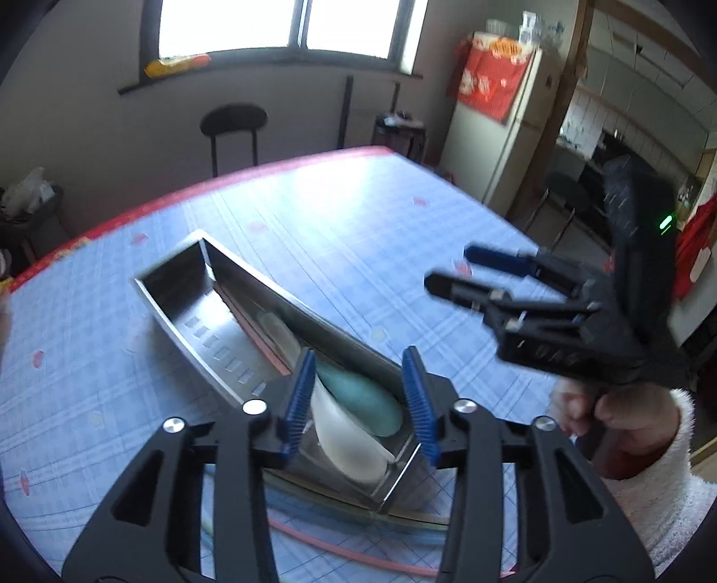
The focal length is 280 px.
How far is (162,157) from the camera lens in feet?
2.602

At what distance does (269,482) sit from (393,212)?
1.240 ft

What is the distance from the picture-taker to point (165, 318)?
183 mm

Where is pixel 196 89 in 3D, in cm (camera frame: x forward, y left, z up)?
(70.4, 61.5, 75.1)

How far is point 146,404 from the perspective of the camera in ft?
0.544

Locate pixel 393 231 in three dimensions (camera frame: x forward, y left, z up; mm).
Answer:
(374, -47, 77)

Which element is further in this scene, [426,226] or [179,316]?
[426,226]

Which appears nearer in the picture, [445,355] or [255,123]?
[445,355]

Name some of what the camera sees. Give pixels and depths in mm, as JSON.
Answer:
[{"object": "long steel tray", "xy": [188, 292], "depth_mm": 251}, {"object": "pink chopstick", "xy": [260, 341], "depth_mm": 227}, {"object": "fridge", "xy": [498, 135], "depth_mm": 1329}, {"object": "white spoon", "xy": [345, 431], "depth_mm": 157}, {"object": "teal spoon", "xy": [363, 395], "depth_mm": 191}]

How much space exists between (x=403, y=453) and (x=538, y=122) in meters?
1.985

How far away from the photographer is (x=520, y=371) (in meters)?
0.245

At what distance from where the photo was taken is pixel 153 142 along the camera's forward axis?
0.726m

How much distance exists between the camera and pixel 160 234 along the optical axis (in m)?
0.304

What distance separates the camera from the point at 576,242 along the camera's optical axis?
82.40 inches

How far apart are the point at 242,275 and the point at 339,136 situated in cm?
133.4

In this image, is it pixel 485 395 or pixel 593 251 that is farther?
pixel 593 251

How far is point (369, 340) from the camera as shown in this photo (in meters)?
0.251

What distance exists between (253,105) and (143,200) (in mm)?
588
